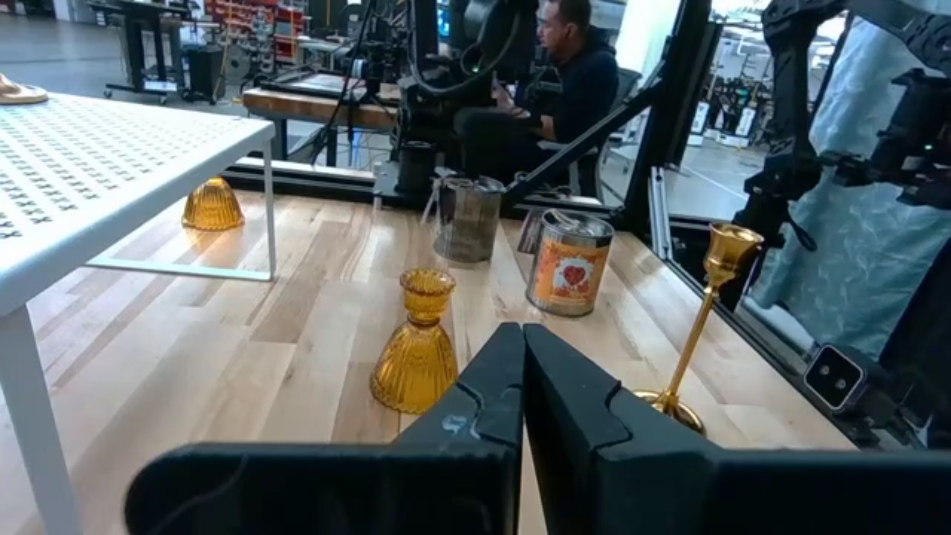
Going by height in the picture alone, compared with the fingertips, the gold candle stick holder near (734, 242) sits higher.
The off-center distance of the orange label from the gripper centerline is 8cm to the right.
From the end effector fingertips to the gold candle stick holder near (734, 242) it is 25cm.
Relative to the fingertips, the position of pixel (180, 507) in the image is lower.
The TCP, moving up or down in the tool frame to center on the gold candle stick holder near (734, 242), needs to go 3cm down.
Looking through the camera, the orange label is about 49cm away.
